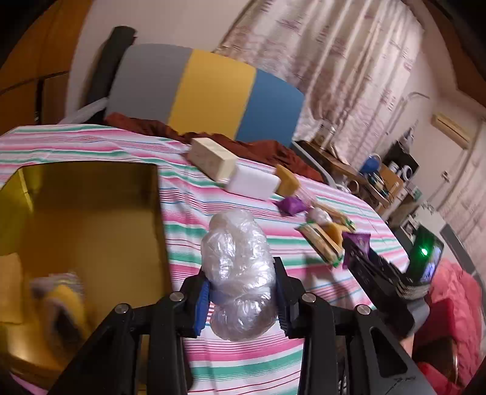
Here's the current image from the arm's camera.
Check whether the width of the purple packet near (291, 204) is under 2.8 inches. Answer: Yes
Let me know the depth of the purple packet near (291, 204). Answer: 37.3 centimetres
